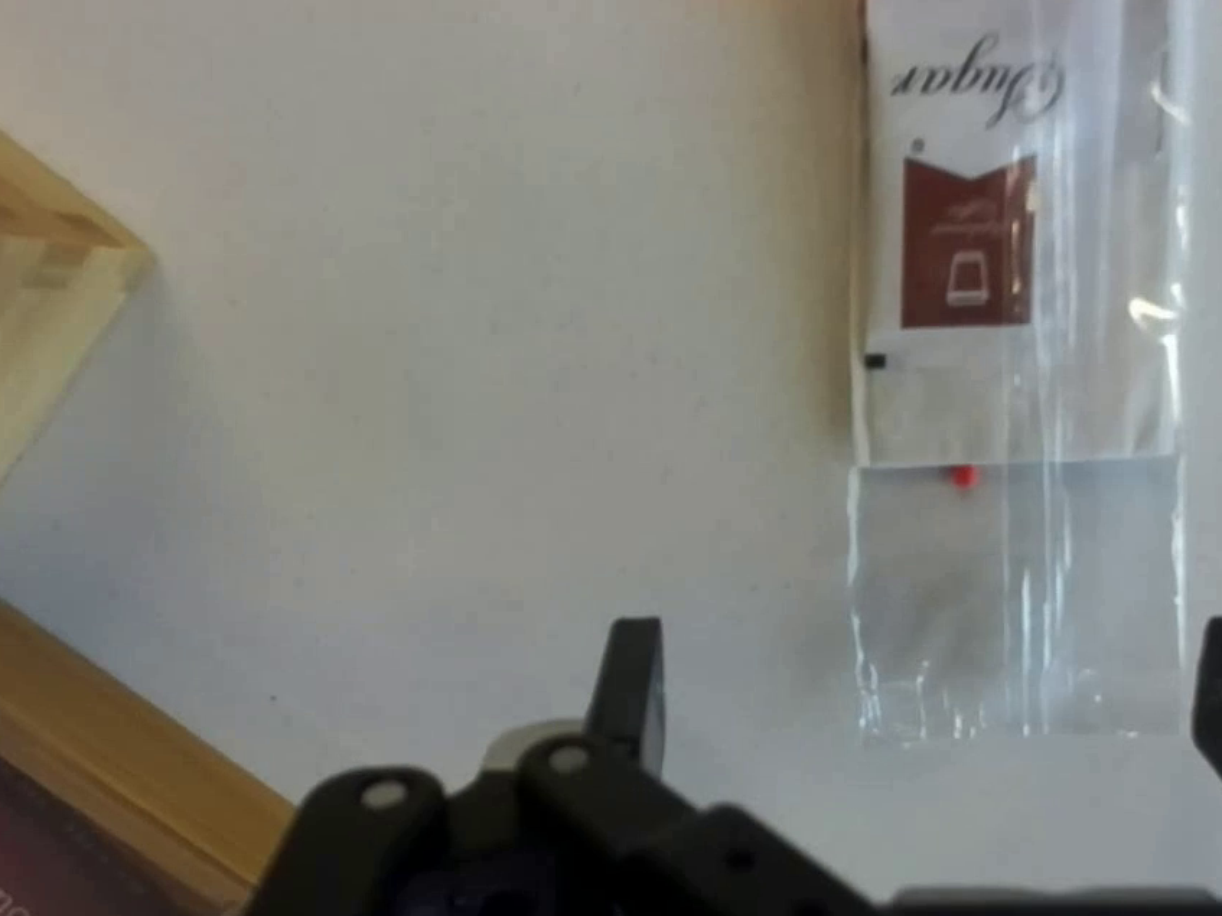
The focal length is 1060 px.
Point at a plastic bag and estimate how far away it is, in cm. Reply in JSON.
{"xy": [1023, 235], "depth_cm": 17.1}
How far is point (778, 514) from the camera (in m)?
0.18
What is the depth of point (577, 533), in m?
0.19
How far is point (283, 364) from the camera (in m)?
0.18
